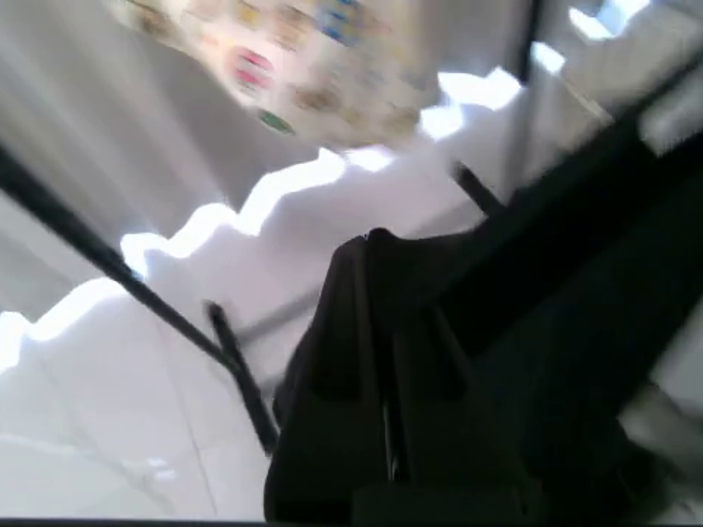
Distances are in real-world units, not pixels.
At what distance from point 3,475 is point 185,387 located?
0.421 metres

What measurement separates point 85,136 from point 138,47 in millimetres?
237

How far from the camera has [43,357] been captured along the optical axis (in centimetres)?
109.5

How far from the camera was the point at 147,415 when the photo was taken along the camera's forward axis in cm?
100.6

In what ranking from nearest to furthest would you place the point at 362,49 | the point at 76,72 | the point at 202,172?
the point at 362,49 < the point at 76,72 < the point at 202,172

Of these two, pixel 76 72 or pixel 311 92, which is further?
pixel 76 72

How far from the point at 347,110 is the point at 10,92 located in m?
0.732

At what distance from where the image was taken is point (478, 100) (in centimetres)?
135.9

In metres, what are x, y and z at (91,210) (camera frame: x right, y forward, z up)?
(-0.648, 1.147, 0.133)

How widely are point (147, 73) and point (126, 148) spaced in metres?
0.188

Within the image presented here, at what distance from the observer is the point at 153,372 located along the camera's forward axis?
3.454ft

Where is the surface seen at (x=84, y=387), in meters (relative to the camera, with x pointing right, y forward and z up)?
(-0.613, 1.050, -0.284)

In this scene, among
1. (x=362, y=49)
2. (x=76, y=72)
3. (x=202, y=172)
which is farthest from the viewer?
(x=202, y=172)

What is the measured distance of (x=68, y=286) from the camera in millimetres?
1192

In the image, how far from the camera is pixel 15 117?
3.004ft

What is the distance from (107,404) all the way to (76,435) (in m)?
0.087

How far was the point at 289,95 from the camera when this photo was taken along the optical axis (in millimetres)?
567

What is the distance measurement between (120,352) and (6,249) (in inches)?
15.25

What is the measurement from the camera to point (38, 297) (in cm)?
118.7

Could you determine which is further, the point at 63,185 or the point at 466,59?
the point at 466,59

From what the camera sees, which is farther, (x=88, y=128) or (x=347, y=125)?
(x=88, y=128)

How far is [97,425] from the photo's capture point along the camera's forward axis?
1.004 m

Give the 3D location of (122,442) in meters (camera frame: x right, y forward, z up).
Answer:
(-0.490, 0.983, -0.384)
